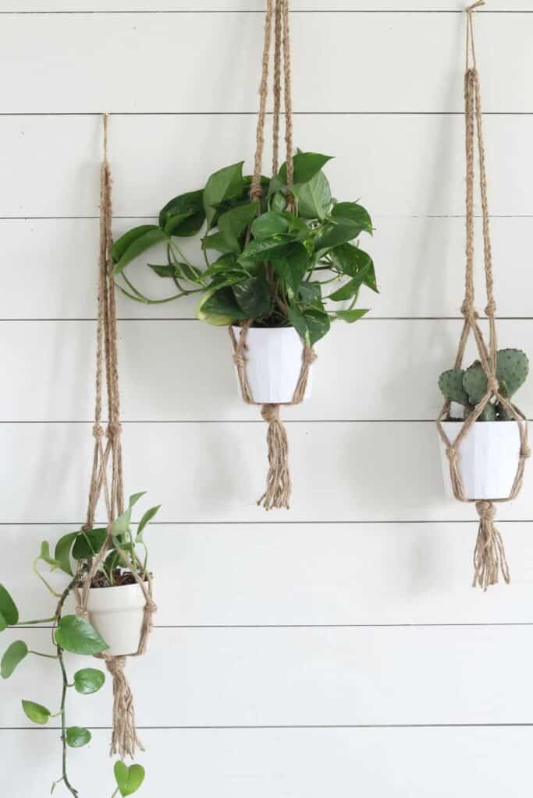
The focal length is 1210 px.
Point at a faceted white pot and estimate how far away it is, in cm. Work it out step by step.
Position in the image: (484, 458)
Edge pixels: (476, 500), (491, 421)
Size in pixels = √((491 − 476)² + (500 − 421)²) = 80 px
Actual size ≈ 11.6 cm
Distance from the camera = focal length × actual size ÷ size in pixels = 1210 × 11.6 ÷ 80 = 175.4 cm
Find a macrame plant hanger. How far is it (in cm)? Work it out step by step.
Position in the image: (109, 464)
Edge pixels: (104, 114), (124, 756)
Size in pixels = √((124 − 104)² + (756 − 114)²) = 642 px
Actual size ≈ 97.9 cm
Distance from the camera = focal length × actual size ÷ size in pixels = 1210 × 97.9 ÷ 642 = 184.5 cm
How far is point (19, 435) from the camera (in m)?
1.88
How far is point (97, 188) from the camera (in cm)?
187.2
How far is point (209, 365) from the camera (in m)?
1.88
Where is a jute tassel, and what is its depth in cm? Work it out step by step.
Position in the image: (122, 711)
Edge pixels: (117, 657), (126, 757)
Size in pixels = √((126 − 117)² + (757 − 657)²) = 100 px
Actual size ≈ 15.1 cm
Distance from the camera = focal length × actual size ÷ size in pixels = 1210 × 15.1 ÷ 100 = 182.7 cm
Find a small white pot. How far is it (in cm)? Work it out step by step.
Position in the image: (273, 363)
Edge pixels: (268, 327), (279, 404)
Size in pixels = √((279 − 268)² + (404 − 327)²) = 78 px
Actual size ≈ 11.2 cm
Distance from the camera = focal length × actual size ÷ size in pixels = 1210 × 11.2 ÷ 78 = 173.7 cm
